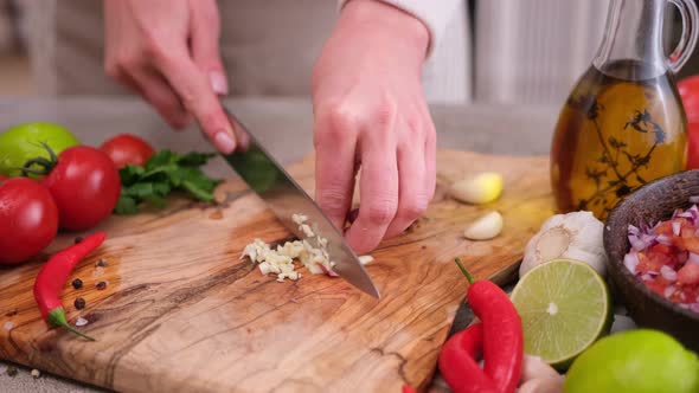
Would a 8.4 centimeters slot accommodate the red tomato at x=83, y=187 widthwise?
yes

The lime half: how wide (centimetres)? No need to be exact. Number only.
5

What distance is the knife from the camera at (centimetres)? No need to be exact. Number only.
69

